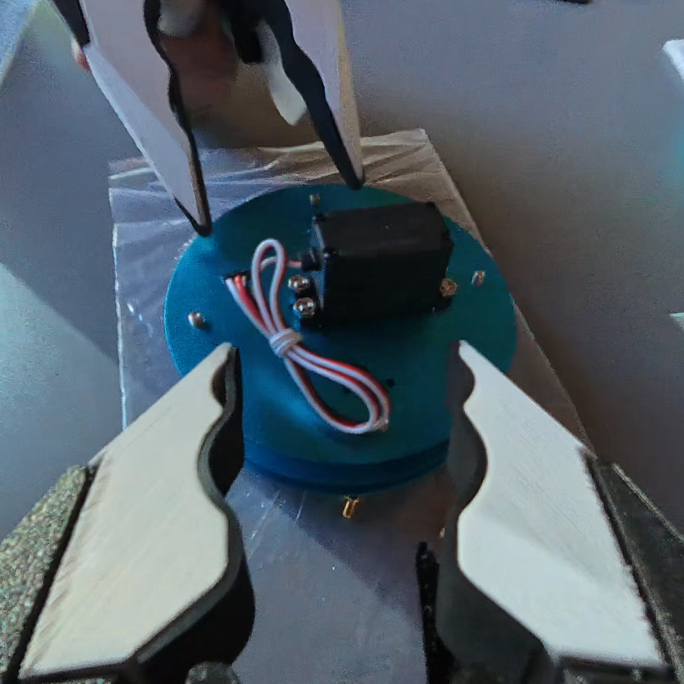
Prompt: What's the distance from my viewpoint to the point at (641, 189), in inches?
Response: about 11.6 in

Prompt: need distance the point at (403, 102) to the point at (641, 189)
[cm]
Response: about 14.7 cm

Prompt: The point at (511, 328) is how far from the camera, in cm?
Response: about 18.1 cm

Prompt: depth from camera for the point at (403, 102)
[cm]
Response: about 33.4 cm

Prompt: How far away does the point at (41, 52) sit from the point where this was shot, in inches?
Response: about 13.6 in

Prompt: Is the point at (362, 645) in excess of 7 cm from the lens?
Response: yes

